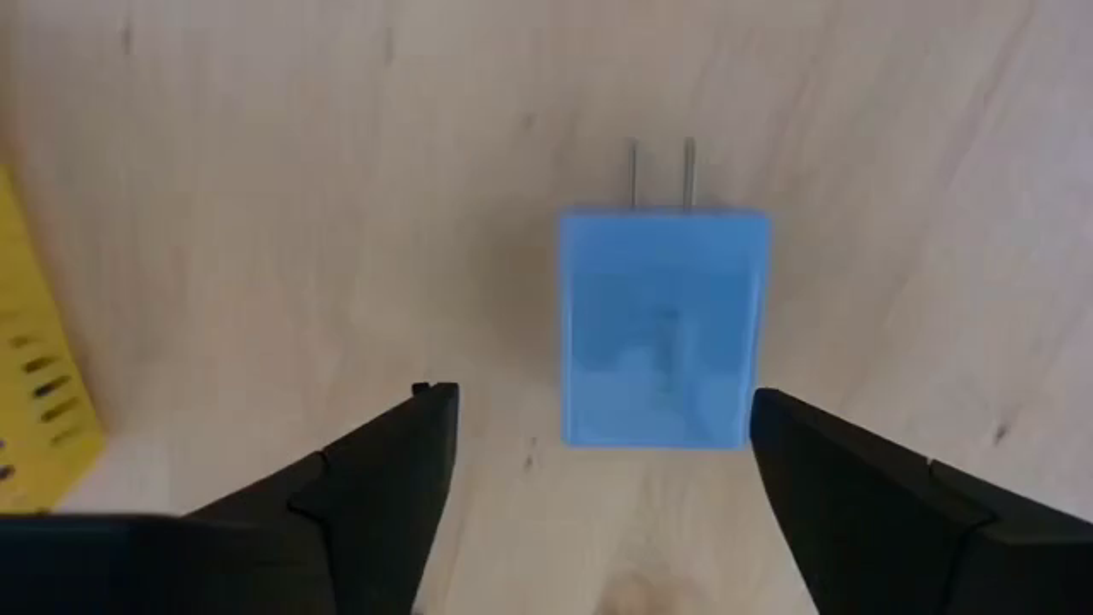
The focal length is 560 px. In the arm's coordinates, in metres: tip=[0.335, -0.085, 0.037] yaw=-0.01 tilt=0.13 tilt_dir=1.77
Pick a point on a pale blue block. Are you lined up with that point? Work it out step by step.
Pale blue block: at (661, 275)
Going straight down, the gripper lands at: (598, 379)
Offset right in the picture ~ 0.013 m
Offset up in the picture ~ 0.024 m
Picture right, in the arm's axes = (cos(yaw), sin(yaw)) = (cos(-0.01), sin(-0.01)) = (1.000, -0.010)
Picture up, in the arm's axes = (-sin(yaw), cos(yaw)) = (0.010, 1.000)
Move = offset right * picture right + offset up * picture up = 0.013 * (1.000, -0.010) + 0.024 * (0.010, 1.000) = (0.013, 0.024) m
New position = tip + move = (0.335, -0.085) + (0.013, 0.024) = (0.348, -0.061) m
Distance to move = sqrt(0.013**2 + 0.024**2) = 0.027 m
Lined up (within 0.02 m)? 0.027 >= 0.02, so no
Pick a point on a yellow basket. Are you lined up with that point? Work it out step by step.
Yellow basket: at (52, 434)
Going straight down, the gripper lands at: (598, 379)
Offset right in the picture ~ -0.143 m
Offset up in the picture ~ -0.019 m
Picture right, in the arm's axes = (cos(yaw), sin(yaw)) = (cos(-0.01), sin(-0.01)) = (1.000, -0.010)
Picture up, in the arm's axes = (-sin(yaw), cos(yaw)) = (0.010, 1.000)
Move = offset right * picture right + offset up * picture up = -0.143 * (1.000, -0.010) + (-0.019) * (0.010, 1.000) = (-0.143, -0.018) m
New position = tip + move = (0.335, -0.085) + (-0.143, -0.018) = (0.192, -0.103) m
Distance to move = sqrt((-0.143)**2 + (-0.018)**2) = 0.144 m
Lined up (within 0.02 m)? 0.144 >= 0.02, so no
